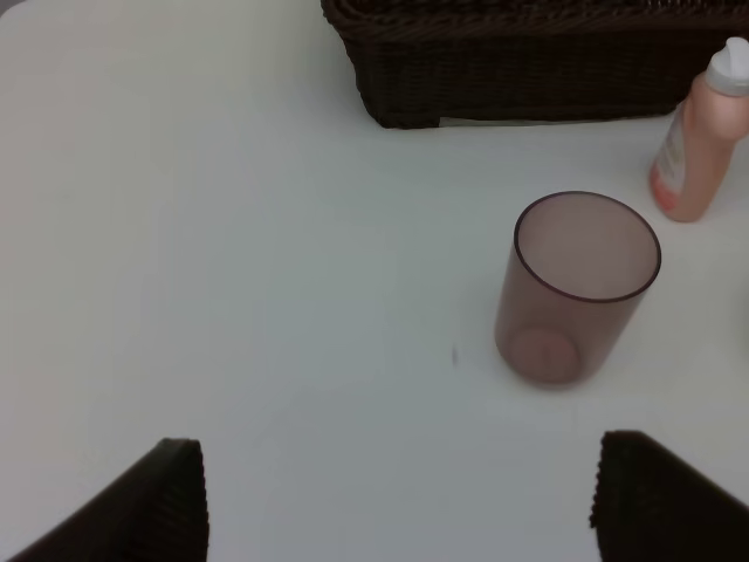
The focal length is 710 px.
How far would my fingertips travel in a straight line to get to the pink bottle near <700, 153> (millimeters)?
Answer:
About 380 mm.
